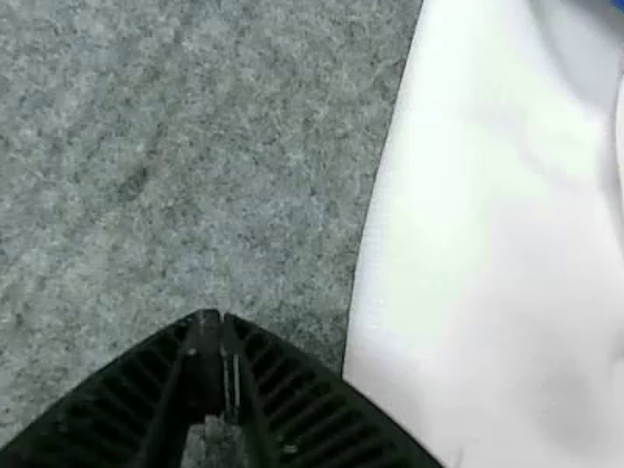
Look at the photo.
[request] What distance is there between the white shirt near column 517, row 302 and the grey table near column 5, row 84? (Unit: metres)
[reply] Straight line: 0.11 metres.
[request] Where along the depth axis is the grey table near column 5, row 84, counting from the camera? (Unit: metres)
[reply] Estimated at 0.15 metres.
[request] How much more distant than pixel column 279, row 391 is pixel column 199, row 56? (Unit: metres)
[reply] About 0.05 metres further away.
